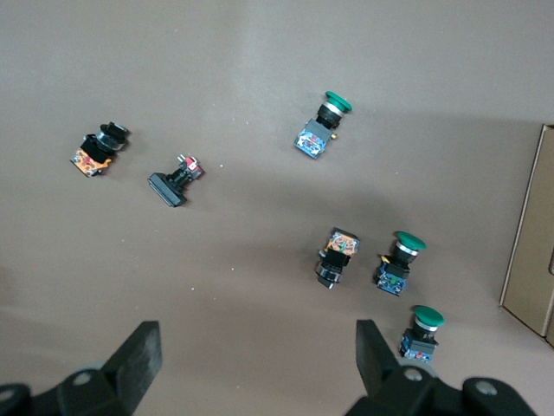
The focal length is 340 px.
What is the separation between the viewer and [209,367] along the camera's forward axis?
508 millimetres

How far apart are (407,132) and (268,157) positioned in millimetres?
179

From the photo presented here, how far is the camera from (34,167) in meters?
0.470

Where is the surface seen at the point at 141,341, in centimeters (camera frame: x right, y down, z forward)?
(-5.5, 5.3, 13.2)

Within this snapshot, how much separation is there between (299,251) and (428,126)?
23.3 cm

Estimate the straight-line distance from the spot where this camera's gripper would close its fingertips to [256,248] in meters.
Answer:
0.303

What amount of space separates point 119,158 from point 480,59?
47.9 cm

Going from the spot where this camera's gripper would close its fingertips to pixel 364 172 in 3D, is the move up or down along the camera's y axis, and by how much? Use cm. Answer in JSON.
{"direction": "up", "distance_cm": 10.7}

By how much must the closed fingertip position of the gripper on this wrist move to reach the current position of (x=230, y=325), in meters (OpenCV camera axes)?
(-0.061, 0.111, 0.328)

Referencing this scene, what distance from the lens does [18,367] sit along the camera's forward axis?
0.536m

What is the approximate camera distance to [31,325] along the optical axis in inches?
20.42

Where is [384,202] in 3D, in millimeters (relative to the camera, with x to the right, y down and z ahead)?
(139, -9, 440)

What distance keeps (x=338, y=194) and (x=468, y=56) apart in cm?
22.7

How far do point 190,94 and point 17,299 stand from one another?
16.33 inches

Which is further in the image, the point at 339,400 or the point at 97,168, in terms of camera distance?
the point at 339,400

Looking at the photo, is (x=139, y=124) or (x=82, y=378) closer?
(x=82, y=378)

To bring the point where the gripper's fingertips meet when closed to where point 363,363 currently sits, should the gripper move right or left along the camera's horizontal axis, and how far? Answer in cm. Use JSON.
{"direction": "right", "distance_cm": 4.5}

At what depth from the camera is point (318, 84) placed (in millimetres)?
420

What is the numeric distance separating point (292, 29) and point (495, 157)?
0.300m

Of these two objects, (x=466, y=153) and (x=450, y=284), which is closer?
(x=466, y=153)

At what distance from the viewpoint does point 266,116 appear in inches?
17.01

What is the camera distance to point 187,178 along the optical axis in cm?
44.0

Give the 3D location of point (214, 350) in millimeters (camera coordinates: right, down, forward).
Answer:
(-98, 212, 502)

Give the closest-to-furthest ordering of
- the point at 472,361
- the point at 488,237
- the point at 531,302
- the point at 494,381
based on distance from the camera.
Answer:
the point at 494,381, the point at 531,302, the point at 488,237, the point at 472,361

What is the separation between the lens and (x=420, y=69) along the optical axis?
407mm

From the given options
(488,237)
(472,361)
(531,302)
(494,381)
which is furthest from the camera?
(472,361)

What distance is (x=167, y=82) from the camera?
433 millimetres
